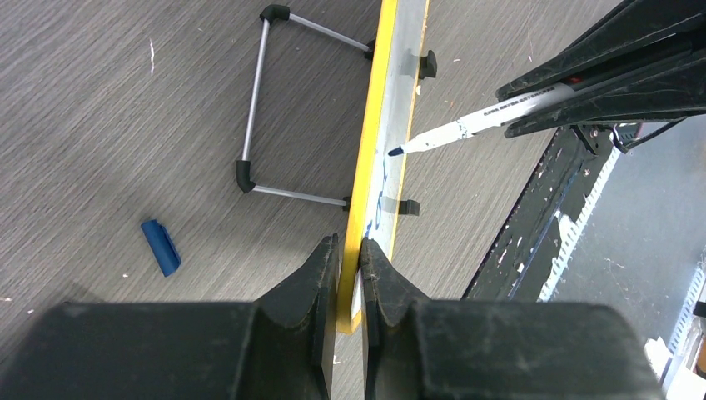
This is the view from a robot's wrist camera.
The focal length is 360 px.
the point at (485, 272) camera distance ... 0.422 m.
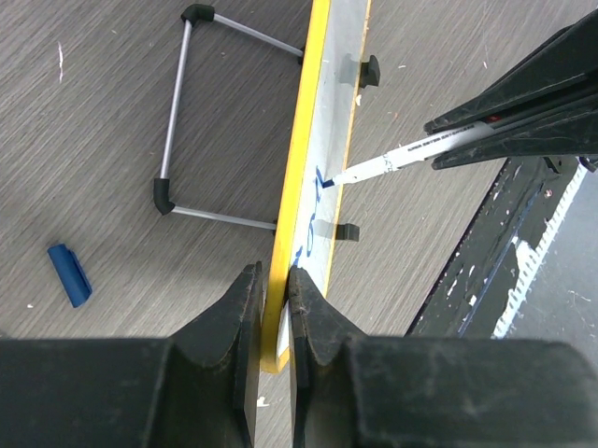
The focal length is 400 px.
the point at (502, 291) camera distance ... 0.478 m.
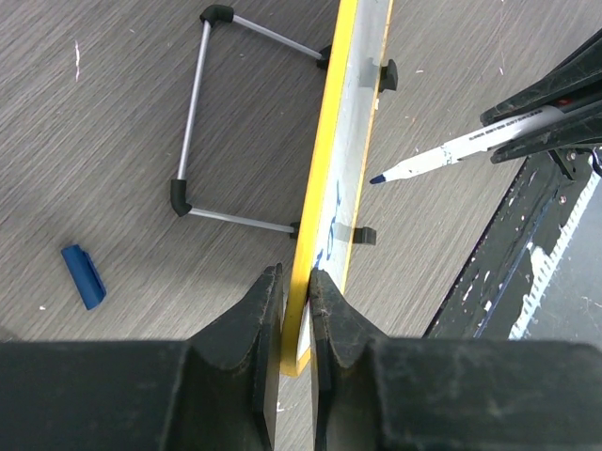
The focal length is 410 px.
the point at (470, 19) camera distance ... 0.429 m.
